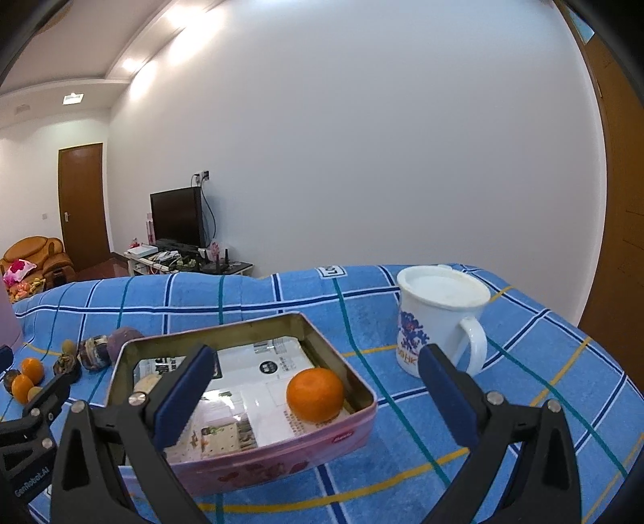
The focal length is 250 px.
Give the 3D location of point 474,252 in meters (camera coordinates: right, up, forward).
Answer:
(0.704, 0.107, 0.919)

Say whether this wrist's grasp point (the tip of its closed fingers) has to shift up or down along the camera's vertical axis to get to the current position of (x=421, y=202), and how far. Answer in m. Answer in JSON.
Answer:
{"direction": "up", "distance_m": 0.362}

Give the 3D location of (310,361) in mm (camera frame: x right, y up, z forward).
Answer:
(-5, -90, 252)

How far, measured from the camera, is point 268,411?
0.187 meters

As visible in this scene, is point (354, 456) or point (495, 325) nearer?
point (354, 456)

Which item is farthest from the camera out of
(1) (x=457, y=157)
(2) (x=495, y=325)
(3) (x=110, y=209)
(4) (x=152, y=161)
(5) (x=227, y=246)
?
(3) (x=110, y=209)

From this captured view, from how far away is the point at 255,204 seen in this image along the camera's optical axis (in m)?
1.429

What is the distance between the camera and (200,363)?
0.291 ft

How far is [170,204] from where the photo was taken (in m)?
1.670

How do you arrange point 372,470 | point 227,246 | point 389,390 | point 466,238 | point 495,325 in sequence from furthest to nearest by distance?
point 227,246 → point 466,238 → point 495,325 → point 389,390 → point 372,470

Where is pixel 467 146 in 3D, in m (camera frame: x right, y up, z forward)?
(0.649, 0.549, 0.790)

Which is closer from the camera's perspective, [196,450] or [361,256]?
[196,450]

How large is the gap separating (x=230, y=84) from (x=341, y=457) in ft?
6.275

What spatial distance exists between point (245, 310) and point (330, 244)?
3.341ft

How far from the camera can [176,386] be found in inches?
2.76

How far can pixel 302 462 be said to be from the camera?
0.425 feet

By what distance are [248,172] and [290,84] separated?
603 millimetres

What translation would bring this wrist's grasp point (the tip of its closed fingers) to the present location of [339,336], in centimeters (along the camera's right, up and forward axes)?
(2.8, -3.6, 16.0)

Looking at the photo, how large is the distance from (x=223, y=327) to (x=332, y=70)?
1.330 metres

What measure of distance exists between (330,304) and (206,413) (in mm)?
191

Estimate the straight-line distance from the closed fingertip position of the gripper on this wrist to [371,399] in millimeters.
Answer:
67

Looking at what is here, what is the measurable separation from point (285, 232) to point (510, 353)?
1290 millimetres

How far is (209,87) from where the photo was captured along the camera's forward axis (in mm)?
1328

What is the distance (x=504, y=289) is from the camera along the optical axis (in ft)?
0.934

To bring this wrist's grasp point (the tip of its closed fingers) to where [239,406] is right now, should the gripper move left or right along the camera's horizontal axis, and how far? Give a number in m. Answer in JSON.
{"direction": "left", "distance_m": 0.068}

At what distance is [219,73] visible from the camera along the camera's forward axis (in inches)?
49.31
